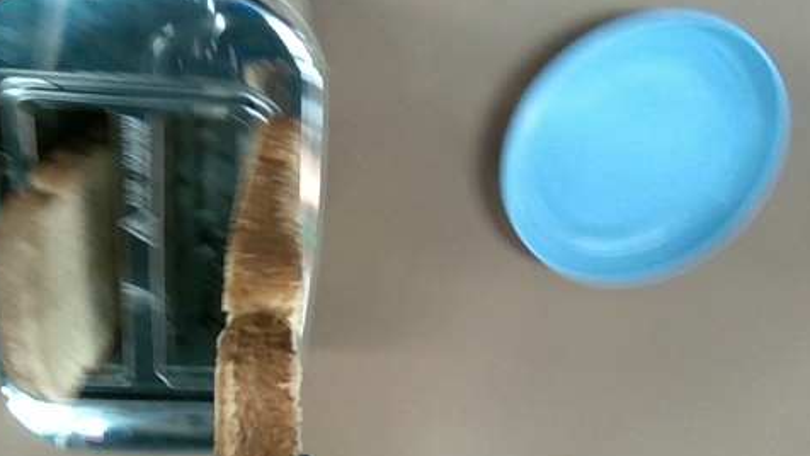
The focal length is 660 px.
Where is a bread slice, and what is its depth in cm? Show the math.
Pixel: (51, 240)
Edge pixels: (49, 154), (56, 396)
Size in pixels = √((56 - 49)² + (396 - 154)²) = 242 px
Physical size ≈ 10.5 cm
Distance from the camera = focal length × physical size / size in pixels = 660 × 10.5 / 242 = 28.6 cm
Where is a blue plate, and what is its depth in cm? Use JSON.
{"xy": [645, 143], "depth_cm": 47.2}
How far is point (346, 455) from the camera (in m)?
0.607
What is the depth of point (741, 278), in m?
0.538
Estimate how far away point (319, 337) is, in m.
0.544
